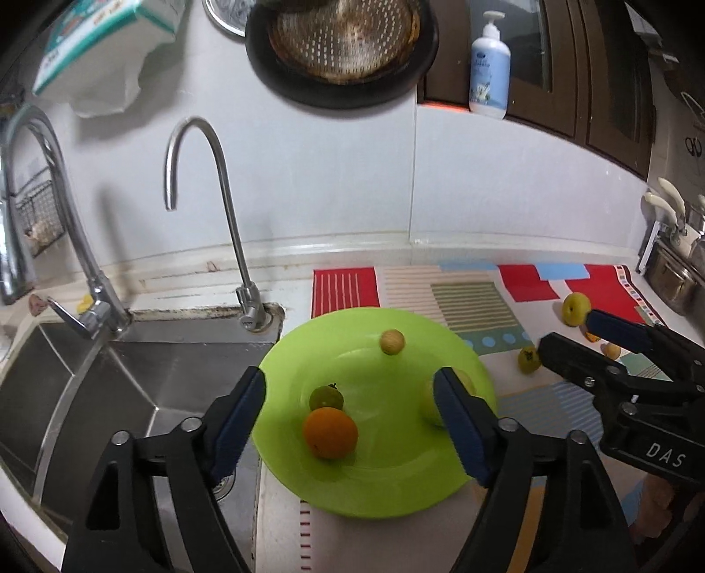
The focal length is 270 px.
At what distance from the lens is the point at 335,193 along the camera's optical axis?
350 millimetres

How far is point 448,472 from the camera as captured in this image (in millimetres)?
166

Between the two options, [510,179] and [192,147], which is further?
[510,179]

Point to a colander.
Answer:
(344,44)

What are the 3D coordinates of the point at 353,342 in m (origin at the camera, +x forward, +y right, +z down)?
(0.289, 0.004, 0.046)

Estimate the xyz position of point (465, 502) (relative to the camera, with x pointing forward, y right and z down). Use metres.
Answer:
(0.154, 0.091, 0.159)

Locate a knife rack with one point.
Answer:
(674,221)

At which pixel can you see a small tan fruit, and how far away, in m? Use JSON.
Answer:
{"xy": [392, 342], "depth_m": 0.266}

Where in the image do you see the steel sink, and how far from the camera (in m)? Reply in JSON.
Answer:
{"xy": [132, 388], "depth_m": 0.262}

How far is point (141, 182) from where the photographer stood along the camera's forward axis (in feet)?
0.980

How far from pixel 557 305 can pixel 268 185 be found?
471 mm

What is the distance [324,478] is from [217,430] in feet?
0.447

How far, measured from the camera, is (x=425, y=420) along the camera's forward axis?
0.211m

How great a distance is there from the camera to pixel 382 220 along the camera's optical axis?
1.241 ft

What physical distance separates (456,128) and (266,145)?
0.255 m

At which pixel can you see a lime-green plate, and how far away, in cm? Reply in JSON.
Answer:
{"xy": [388, 498], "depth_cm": 15.4}

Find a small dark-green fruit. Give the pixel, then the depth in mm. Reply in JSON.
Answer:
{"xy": [326, 398], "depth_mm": 211}

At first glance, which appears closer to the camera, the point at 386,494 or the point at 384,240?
the point at 386,494

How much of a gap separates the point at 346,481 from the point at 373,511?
0.107ft

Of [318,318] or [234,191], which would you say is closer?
[318,318]

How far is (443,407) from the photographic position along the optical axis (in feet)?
0.323

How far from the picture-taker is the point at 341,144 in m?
0.307

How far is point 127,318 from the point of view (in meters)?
0.349
